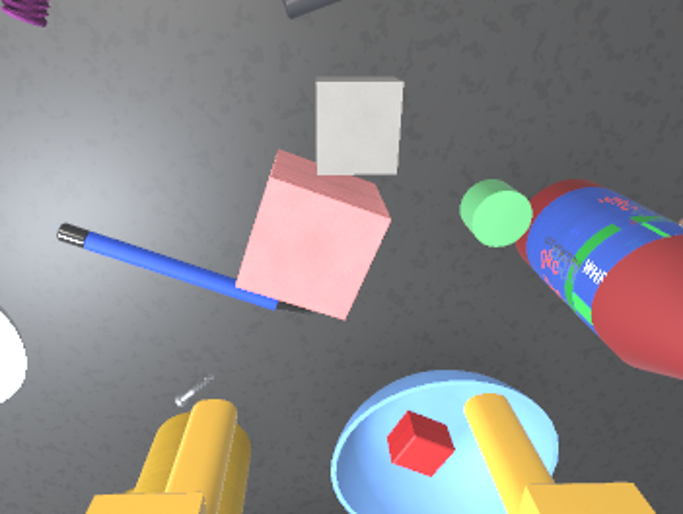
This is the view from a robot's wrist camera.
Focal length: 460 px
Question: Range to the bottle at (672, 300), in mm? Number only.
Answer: 156

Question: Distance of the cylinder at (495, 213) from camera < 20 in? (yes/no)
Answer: yes

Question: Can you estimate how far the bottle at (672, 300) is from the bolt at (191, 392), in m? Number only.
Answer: 0.247

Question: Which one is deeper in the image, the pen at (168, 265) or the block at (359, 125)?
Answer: pen

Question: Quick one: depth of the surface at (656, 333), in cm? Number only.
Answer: 15.9

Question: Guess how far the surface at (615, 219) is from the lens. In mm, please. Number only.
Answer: 194

